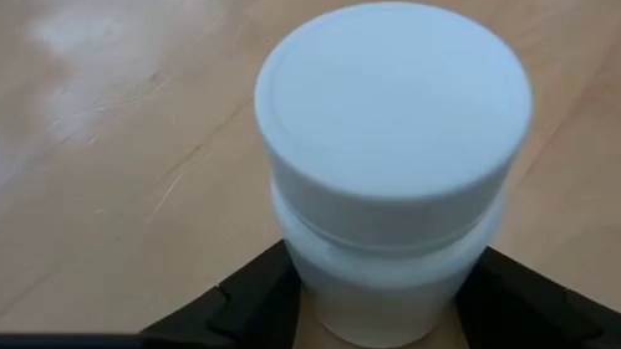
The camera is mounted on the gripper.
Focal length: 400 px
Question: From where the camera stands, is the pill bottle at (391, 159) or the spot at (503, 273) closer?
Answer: The pill bottle at (391, 159)

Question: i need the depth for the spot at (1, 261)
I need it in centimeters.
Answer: Roughly 13.4 cm

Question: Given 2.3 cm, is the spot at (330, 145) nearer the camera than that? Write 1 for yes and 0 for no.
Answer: 0

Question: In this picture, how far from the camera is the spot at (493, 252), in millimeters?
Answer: Roughly 88 mm

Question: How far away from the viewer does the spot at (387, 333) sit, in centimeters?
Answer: Roughly 9.3 cm

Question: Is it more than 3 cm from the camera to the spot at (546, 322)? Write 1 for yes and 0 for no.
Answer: 1

